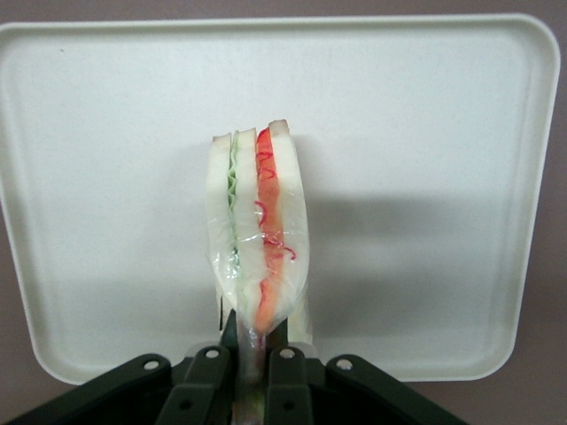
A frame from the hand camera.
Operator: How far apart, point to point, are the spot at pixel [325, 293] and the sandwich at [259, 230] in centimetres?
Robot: 12.9 centimeters
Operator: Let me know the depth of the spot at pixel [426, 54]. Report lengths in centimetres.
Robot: 22.7 centimeters
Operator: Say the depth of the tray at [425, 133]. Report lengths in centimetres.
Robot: 23.9 centimeters
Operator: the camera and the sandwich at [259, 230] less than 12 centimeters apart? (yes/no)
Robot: No
